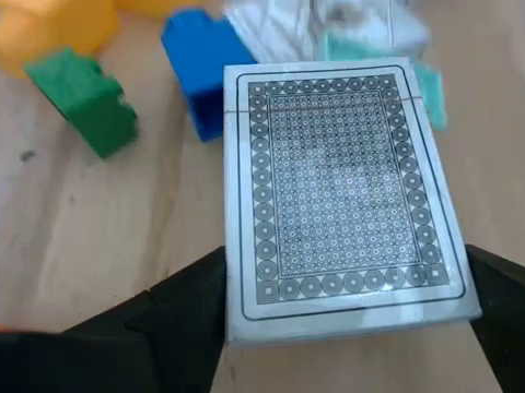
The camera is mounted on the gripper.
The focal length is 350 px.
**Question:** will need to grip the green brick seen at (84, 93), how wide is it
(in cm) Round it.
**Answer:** 2 cm or so.

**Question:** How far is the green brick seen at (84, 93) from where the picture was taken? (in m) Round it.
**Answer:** Somewhere near 0.13 m.

